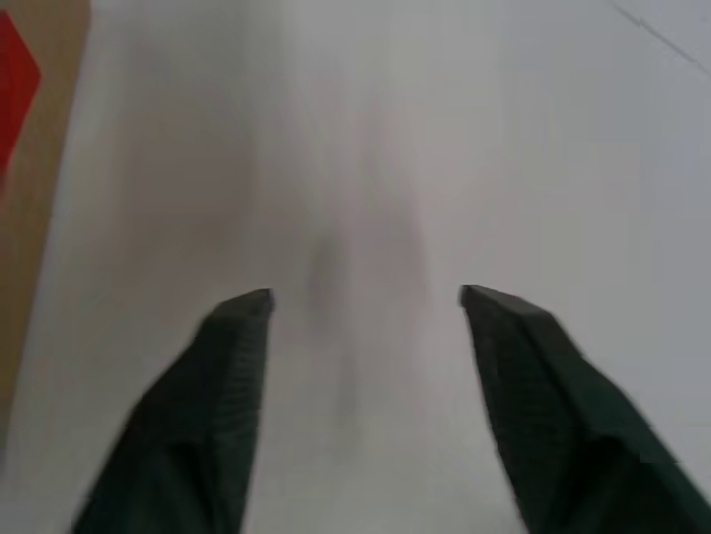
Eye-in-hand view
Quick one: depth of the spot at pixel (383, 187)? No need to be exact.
approximately 15 cm
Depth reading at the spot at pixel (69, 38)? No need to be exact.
approximately 12 cm
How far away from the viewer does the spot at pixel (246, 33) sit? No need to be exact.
approximately 15 cm
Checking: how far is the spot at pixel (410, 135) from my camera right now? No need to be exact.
approximately 16 cm
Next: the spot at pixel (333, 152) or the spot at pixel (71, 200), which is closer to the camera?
the spot at pixel (71, 200)
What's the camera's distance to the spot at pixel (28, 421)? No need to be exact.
approximately 10 cm
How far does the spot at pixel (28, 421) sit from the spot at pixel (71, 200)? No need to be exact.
approximately 6 cm
